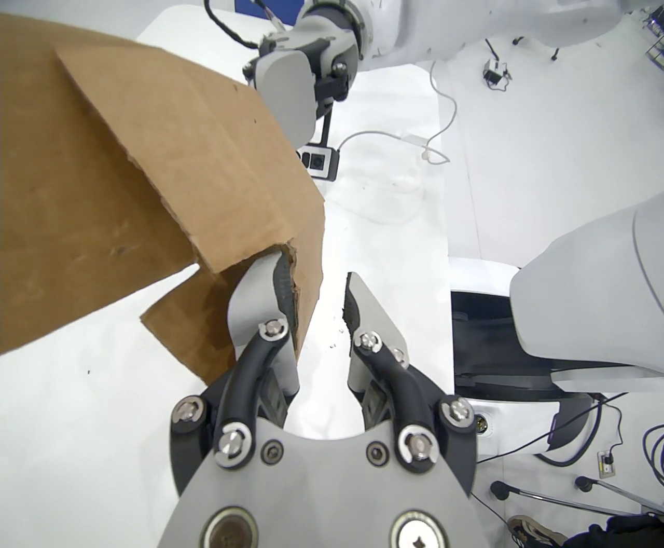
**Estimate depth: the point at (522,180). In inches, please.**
It's about 60.9 inches away.

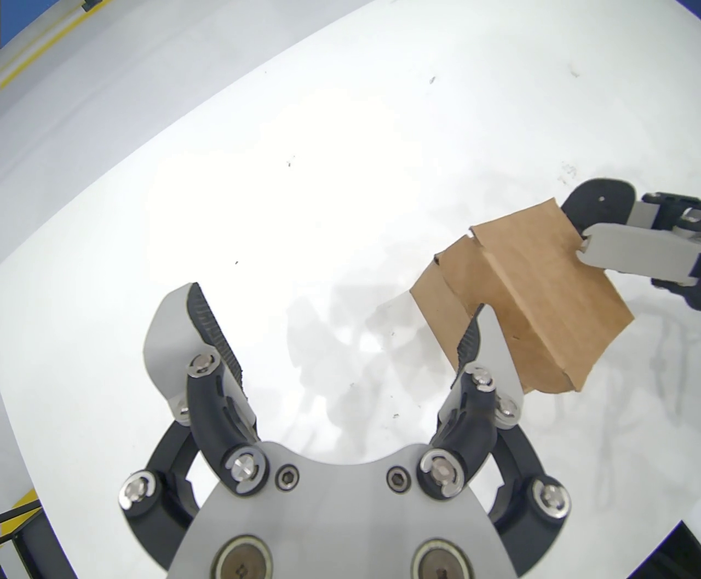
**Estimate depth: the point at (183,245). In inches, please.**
It's about 9.9 inches away.

